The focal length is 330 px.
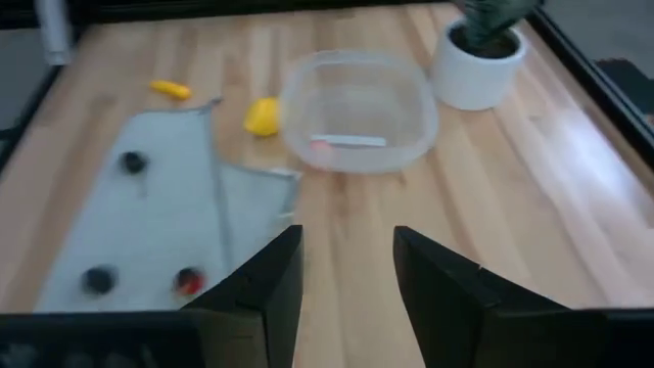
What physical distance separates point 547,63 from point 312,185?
1.288 ft

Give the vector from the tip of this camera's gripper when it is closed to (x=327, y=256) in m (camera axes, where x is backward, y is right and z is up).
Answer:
(-0.200, -0.009, -0.049)

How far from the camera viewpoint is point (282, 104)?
0.366 meters

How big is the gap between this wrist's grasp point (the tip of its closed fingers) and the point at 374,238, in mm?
216

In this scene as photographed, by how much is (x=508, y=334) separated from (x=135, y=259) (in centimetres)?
32.4

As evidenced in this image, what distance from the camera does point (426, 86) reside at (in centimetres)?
38.5

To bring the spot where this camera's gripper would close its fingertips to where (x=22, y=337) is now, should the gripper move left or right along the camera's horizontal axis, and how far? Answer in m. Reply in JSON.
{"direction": "left", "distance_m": 0.041}

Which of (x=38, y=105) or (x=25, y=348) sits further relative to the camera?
(x=38, y=105)

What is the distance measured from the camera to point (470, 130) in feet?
1.310

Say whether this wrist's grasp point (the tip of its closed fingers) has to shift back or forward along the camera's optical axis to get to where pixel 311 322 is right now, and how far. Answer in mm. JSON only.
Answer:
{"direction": "forward", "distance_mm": 166}

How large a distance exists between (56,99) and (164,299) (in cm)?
35.1

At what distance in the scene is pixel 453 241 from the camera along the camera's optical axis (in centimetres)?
31.5

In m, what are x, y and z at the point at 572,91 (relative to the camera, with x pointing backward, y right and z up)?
(-0.438, 0.329, 0.122)

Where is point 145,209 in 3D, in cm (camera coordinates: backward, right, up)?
(-33.4, -18.2, -2.6)

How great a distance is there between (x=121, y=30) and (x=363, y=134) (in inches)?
17.75

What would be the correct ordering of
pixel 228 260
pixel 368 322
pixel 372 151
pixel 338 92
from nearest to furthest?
1. pixel 368 322
2. pixel 228 260
3. pixel 372 151
4. pixel 338 92

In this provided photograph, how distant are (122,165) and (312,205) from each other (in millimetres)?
218

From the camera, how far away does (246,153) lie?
0.382 meters

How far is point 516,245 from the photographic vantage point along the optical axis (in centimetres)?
31.2

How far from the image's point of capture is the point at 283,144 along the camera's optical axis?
0.390 metres

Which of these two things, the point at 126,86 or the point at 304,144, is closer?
the point at 304,144

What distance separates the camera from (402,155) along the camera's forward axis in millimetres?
328

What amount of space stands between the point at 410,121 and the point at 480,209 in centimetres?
13.5

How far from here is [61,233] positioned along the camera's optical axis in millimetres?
325

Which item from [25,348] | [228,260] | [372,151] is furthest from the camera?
[372,151]

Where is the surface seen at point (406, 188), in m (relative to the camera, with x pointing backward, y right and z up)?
(-0.352, 0.085, -0.006)

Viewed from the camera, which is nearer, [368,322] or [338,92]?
[368,322]
